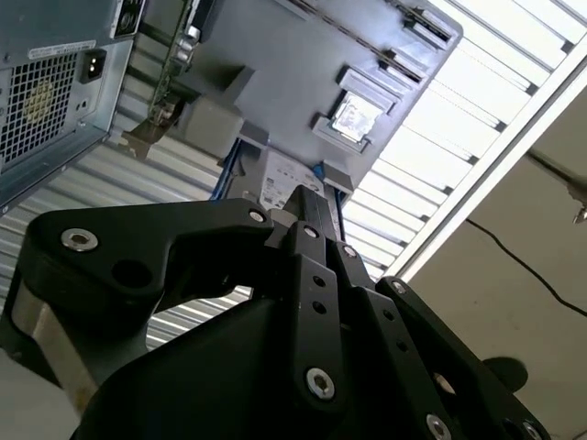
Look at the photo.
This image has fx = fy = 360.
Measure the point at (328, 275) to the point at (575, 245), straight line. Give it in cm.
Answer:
Approximately 169.4 cm.
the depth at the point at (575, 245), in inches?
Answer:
Roughly 54.9 in from the viewpoint.
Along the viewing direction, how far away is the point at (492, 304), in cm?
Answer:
About 156.7 cm.
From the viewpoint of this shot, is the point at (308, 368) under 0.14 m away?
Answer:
yep
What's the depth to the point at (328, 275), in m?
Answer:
The point at (328, 275) sits about 0.098 m away.
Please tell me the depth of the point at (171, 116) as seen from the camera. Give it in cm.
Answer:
Depth: 28.8 cm.
